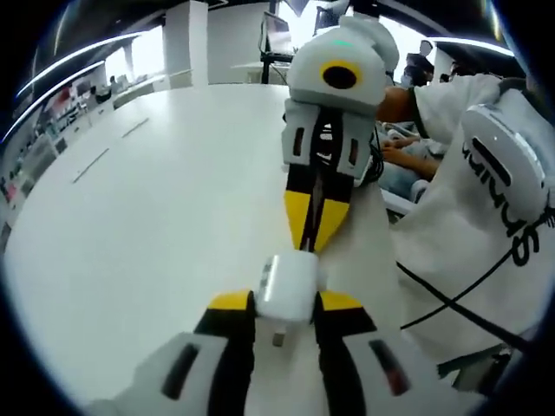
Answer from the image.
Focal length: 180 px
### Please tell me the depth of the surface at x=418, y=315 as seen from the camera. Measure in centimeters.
That's 18.9 cm.

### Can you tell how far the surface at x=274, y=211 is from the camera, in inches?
7.3 in from the camera.

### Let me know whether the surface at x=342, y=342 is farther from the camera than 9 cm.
No.

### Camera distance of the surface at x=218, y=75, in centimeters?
About 386.3 cm.

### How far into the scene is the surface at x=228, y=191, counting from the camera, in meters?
It's 0.202 m away.

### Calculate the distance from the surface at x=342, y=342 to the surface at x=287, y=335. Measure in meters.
roughly 0.072 m

